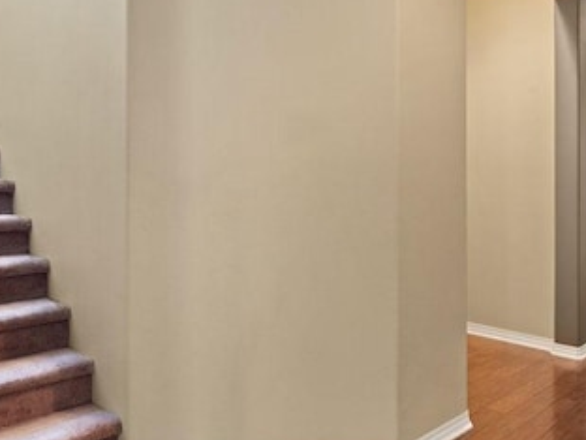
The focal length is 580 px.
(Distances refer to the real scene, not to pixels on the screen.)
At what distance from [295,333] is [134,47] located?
4.05 feet

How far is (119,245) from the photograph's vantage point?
7.63ft

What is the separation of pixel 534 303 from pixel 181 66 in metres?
2.64

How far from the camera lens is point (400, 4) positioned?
2.15m

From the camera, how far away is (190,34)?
2.21m

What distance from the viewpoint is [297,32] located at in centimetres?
219

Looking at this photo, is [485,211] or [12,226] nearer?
[12,226]

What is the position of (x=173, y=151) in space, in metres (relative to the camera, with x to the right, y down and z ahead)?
(-0.44, -0.26, 2.25)

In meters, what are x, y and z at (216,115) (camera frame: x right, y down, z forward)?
(-0.28, -0.40, 2.23)

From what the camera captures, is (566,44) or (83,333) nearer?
(83,333)

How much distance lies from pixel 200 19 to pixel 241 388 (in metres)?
1.40

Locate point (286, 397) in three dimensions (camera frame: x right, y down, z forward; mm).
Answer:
(-11, 671, 2296)

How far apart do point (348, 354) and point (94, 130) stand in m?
1.36

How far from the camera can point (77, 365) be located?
2.50 meters

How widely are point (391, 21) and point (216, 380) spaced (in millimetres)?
1522

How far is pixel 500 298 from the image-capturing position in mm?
3785

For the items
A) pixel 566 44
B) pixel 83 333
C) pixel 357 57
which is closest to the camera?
pixel 357 57

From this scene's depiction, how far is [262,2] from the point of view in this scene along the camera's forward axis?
2.18 m

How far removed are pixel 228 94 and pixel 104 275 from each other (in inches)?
34.3

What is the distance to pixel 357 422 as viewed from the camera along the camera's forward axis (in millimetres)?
2281

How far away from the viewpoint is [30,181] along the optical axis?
3.03m

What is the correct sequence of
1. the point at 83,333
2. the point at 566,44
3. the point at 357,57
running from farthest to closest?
the point at 566,44 > the point at 83,333 > the point at 357,57

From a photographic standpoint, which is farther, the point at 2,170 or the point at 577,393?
the point at 2,170
